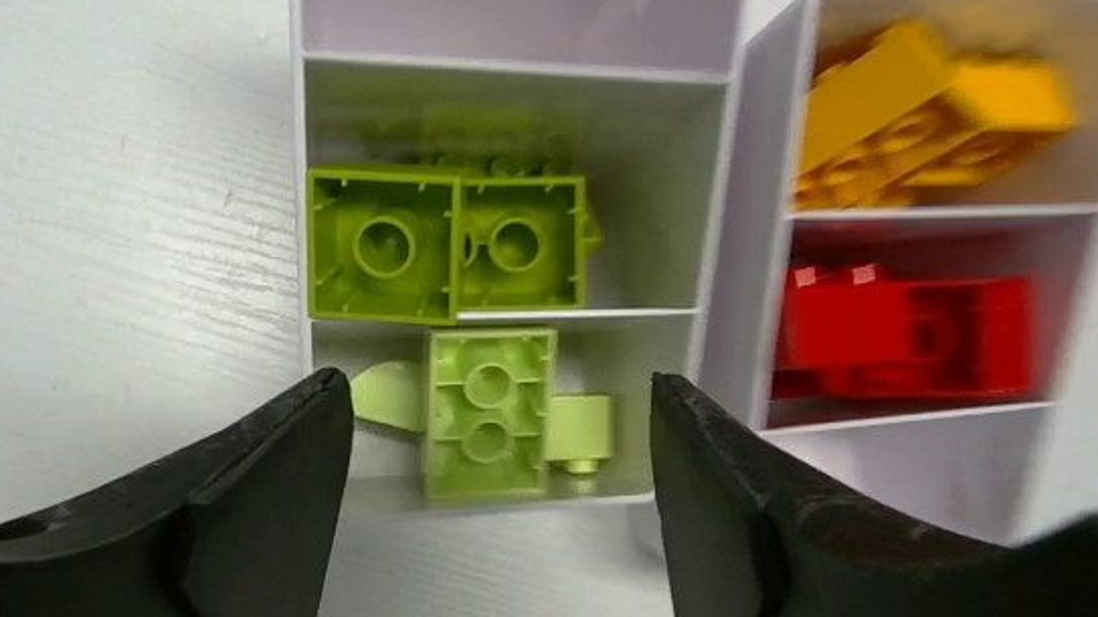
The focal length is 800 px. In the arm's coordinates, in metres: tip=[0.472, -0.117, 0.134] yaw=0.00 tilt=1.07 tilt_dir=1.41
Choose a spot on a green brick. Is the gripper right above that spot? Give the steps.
Green brick: at (383, 221)
Spot straight below the gripper: (444, 400)
Gap right in the picture ≈ -0.021 m
Gap up in the picture ≈ 0.035 m
Picture right, in the arm's axes = (cos(yaw), sin(yaw)) = (cos(0.00), sin(0.00)) = (1.000, 0.000)
Picture up, in the arm's axes = (-sin(yaw), cos(yaw)) = (0.000, 1.000)
Move = gap right × picture right + gap up × picture up = -0.021 × (1.000, 0.000) + 0.035 × (0.000, 1.000) = (-0.021, 0.035) m
Target = tip + move = (0.472, -0.117) + (-0.021, 0.035) = (0.451, -0.082) m
Length of the move = √((-0.021)² + 0.035²) = 0.041 m
Lined up (within 0.02 m)? 0.041 ≥ 0.02, so no
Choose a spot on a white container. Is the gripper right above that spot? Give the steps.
White container: at (949, 464)
Spot straight below the gripper: (444, 400)
Gap right in the picture ≈ 0.166 m
Gap up in the picture ≈ -0.018 m
Picture right, in the arm's axes = (cos(yaw), sin(yaw)) = (cos(0.00), sin(0.00)) = (1.000, 0.000)
Picture up, in the arm's axes = (-sin(yaw), cos(yaw)) = (0.000, 1.000)
Move = gap right × picture right + gap up × picture up = 0.166 × (1.000, 0.000) + (-0.018) × (0.000, 1.000) = (0.166, -0.018) m
Target = tip + move = (0.472, -0.117) + (0.166, -0.018) = (0.638, -0.135) m
Length of the move = √(0.166² + (-0.018)²) = 0.167 m
Lined up (within 0.02 m)? 0.167 ≥ 0.02, so no
